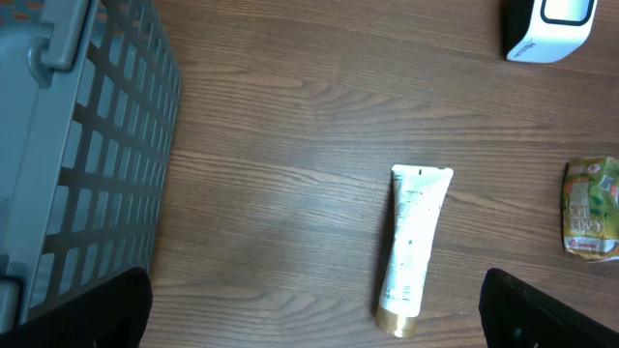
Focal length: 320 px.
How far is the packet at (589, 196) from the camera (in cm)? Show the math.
Actual span ≈ 14.1 cm
Edges: (589, 158), (589, 260)
Span in the image = 260 − 158 = 102 px
Distance = focal length × actual span ÷ span in the image = 320 × 14.1 ÷ 102 = 44.2 cm
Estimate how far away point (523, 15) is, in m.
0.430
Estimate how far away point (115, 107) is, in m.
0.213
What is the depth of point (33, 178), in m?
0.148
